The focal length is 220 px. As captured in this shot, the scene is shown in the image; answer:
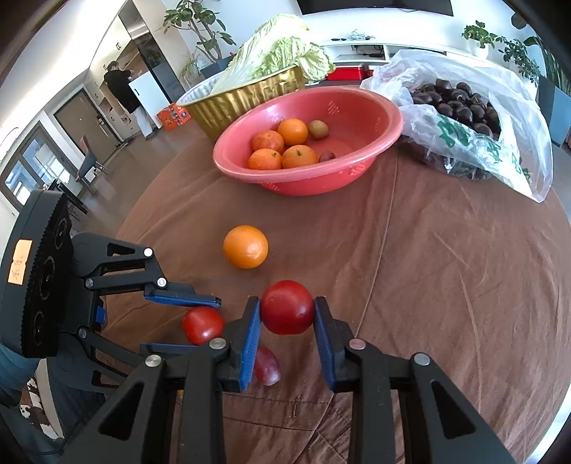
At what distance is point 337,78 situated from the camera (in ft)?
4.940

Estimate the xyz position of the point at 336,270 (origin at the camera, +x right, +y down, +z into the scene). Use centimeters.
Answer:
(3.7, 1.7, 15.8)

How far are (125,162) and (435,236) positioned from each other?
3.704 metres

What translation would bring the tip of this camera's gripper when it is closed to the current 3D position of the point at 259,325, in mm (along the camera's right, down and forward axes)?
(-15, 3, -24)

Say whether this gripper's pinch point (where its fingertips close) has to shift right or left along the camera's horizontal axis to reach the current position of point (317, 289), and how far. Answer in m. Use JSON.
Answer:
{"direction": "right", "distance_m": 0.021}

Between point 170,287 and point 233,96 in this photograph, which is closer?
point 170,287

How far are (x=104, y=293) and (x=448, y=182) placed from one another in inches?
12.71

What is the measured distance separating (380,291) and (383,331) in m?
0.029

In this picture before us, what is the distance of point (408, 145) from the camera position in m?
0.189

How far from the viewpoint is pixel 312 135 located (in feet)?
0.810

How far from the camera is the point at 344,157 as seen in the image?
0.447 feet

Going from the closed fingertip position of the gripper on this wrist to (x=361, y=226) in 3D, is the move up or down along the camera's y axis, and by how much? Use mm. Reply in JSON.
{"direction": "up", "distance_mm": 54}

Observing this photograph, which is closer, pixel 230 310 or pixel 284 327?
pixel 284 327

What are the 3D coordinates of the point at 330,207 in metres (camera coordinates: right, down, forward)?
(0.040, -0.036, 0.191)

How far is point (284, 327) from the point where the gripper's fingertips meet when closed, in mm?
21

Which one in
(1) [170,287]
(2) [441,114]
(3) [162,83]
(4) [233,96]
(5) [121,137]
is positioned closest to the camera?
(1) [170,287]

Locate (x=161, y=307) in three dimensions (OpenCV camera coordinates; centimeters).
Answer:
(-12.5, 6.0, 18.8)

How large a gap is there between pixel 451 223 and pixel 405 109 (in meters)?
0.114

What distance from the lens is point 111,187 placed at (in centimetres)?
216.7

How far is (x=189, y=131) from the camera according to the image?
1948 millimetres

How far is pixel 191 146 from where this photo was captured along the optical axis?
384 millimetres

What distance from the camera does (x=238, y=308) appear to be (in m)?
0.164

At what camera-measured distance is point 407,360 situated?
6.9 cm

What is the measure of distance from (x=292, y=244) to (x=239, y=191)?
106 millimetres

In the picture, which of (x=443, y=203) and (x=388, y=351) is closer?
(x=388, y=351)

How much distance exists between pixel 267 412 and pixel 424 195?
0.217 m

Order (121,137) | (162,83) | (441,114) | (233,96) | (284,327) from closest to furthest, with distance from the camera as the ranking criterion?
1. (284,327)
2. (441,114)
3. (233,96)
4. (162,83)
5. (121,137)
